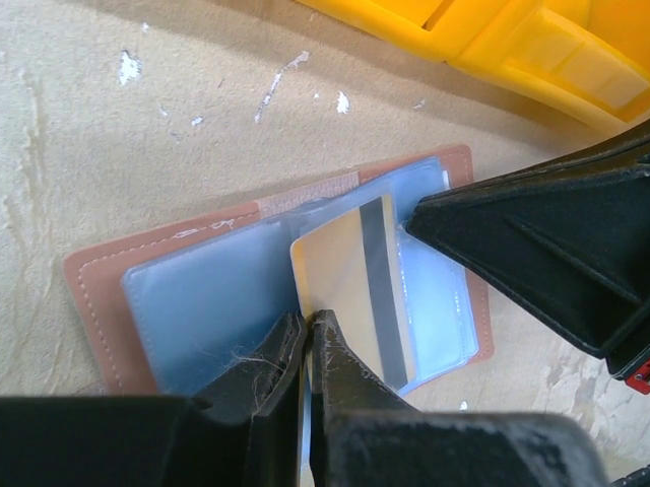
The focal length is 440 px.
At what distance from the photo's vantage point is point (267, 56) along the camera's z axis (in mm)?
141

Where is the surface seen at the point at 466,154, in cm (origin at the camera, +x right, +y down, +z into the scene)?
(6.3, -4.0, 19.4)

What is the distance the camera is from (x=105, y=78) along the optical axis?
0.120m

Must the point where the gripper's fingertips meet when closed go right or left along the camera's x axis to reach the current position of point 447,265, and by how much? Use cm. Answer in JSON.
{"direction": "right", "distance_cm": 6.0}

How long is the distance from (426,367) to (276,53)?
0.148m

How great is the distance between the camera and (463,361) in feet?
0.704

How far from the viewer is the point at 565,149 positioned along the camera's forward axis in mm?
230

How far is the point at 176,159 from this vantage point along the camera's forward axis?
133 mm

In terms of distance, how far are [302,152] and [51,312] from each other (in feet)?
0.299

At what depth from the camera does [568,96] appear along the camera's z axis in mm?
170

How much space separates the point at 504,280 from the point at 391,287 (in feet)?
0.150

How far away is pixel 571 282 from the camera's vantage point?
145 mm

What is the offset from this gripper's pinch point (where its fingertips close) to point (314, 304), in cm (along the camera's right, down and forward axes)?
(0.1, -0.4, 0.9)

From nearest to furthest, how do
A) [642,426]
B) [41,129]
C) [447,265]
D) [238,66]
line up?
[41,129]
[238,66]
[447,265]
[642,426]

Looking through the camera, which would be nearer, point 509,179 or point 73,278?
point 73,278

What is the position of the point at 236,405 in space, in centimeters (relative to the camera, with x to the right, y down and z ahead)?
(-1.4, 2.6, 7.1)

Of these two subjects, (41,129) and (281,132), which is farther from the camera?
(281,132)

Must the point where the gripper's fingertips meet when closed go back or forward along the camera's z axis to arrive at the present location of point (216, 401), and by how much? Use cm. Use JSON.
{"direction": "back", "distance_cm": 7.5}

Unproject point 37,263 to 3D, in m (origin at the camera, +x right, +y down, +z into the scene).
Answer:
(-0.078, 0.005, 0.119)

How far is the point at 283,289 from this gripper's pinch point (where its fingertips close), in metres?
0.017

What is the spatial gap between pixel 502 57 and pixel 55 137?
138mm

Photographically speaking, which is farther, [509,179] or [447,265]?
[447,265]

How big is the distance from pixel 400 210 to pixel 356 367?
0.097 m

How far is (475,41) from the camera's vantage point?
0.135m

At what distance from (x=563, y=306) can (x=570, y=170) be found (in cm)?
4.6

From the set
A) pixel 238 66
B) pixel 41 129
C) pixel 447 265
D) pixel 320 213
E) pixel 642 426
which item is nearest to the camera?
pixel 41 129

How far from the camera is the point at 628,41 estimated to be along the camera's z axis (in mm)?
197
